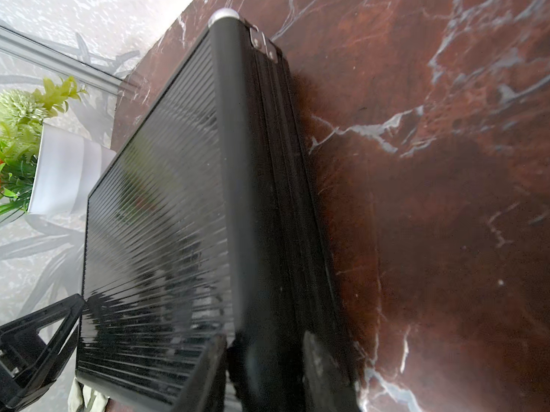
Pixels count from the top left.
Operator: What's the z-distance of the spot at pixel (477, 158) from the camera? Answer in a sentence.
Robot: The range from the camera to the spot at pixel (477, 158) is 11 centimeters.
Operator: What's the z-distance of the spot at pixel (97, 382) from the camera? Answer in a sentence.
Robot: The range from the camera to the spot at pixel (97, 382) is 20 centimeters.
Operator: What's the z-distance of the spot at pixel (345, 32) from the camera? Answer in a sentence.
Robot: The range from the camera to the spot at pixel (345, 32) is 16 centimeters.
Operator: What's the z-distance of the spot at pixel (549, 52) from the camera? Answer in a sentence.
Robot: The range from the camera to the spot at pixel (549, 52) is 10 centimeters.
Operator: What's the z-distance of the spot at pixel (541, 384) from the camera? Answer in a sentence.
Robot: The range from the camera to the spot at pixel (541, 384) is 9 centimeters.
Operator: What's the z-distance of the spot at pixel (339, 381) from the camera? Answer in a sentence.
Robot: The range from the camera to the spot at pixel (339, 381) is 7 centimeters.
